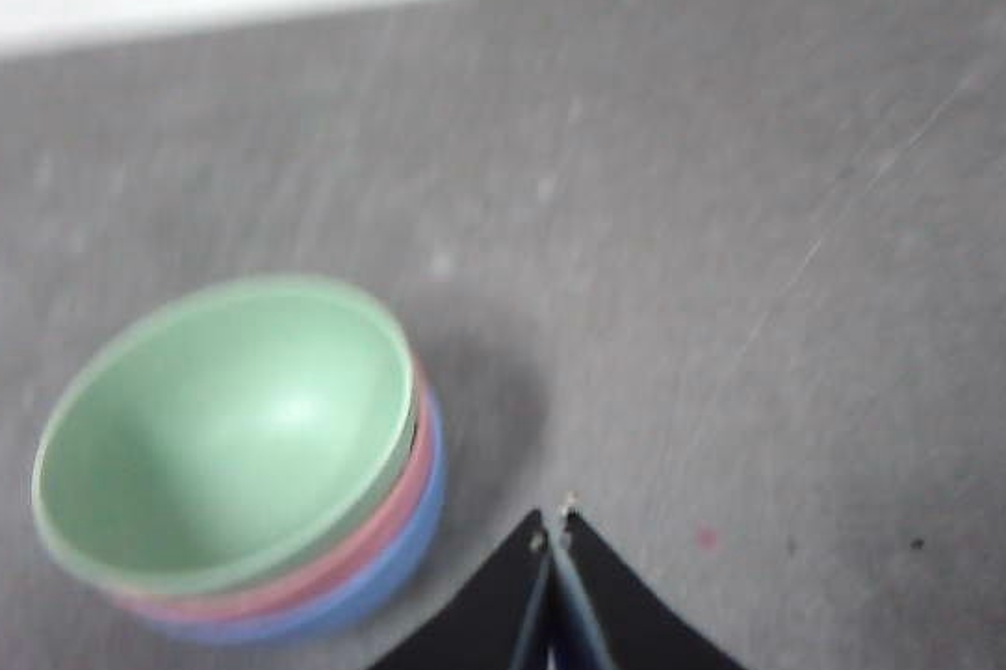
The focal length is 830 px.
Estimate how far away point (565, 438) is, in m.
0.42
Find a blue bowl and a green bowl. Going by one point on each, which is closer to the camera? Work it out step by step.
Blue bowl: at (349, 602), depth: about 32.3 cm
Green bowl: at (234, 431), depth: about 41.1 cm
Depths: 32.3 < 41.1
Answer: blue bowl
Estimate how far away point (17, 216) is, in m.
0.61
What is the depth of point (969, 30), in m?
0.57
